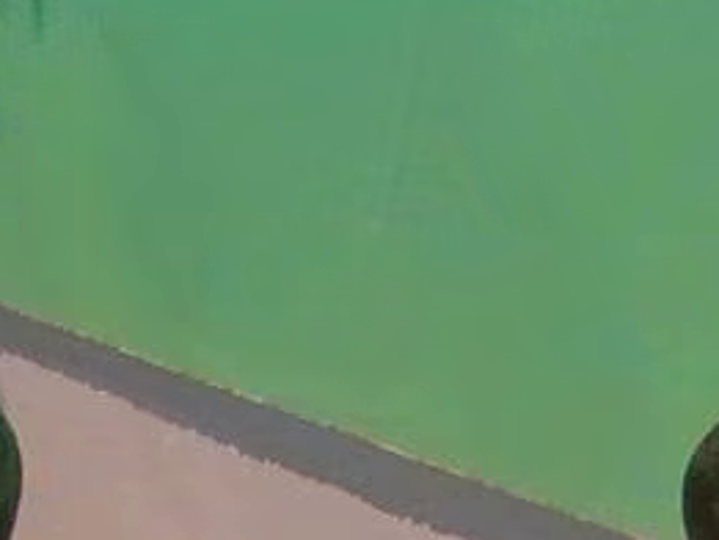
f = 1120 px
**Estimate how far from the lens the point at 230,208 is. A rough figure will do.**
28 cm

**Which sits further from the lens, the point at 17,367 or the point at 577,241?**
The point at 17,367

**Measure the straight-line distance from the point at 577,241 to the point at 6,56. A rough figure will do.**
15 cm

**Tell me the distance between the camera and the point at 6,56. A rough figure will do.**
28 cm

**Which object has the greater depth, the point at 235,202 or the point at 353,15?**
The point at 235,202

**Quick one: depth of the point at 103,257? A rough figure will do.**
31 cm

